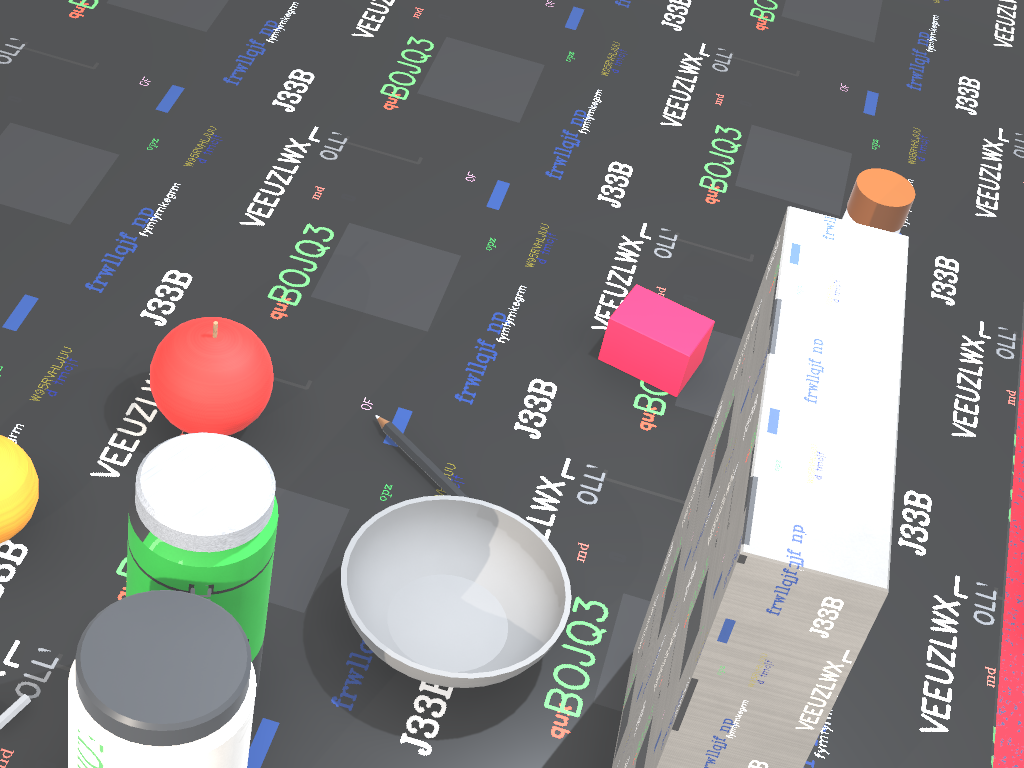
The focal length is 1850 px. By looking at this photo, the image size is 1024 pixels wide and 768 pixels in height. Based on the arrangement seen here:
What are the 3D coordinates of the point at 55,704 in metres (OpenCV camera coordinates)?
(-0.222, 0.156, 0.897)

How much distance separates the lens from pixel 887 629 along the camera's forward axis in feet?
3.345

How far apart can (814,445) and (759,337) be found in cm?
8.9

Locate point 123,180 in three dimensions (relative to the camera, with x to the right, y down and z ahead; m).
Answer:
(-0.249, -0.130, 1.182)

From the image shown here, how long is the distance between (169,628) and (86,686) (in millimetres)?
44

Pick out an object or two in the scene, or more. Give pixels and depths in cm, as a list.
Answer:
- bowl (455, 590): 98.3 cm
- block (656, 340): 110.4 cm

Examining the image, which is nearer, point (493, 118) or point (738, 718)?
point (738, 718)

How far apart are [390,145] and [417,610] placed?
1.314ft

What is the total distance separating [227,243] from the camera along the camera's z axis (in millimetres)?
1155

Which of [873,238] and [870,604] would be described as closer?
[870,604]

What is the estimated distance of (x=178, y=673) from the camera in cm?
76.6

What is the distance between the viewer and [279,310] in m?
1.120

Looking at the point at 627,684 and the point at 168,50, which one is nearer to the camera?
the point at 627,684

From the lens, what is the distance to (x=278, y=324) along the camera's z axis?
1.111 meters

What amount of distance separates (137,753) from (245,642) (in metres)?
0.064

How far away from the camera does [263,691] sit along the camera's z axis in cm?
92.3

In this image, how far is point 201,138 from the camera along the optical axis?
1225 millimetres

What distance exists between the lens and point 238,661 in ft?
2.545
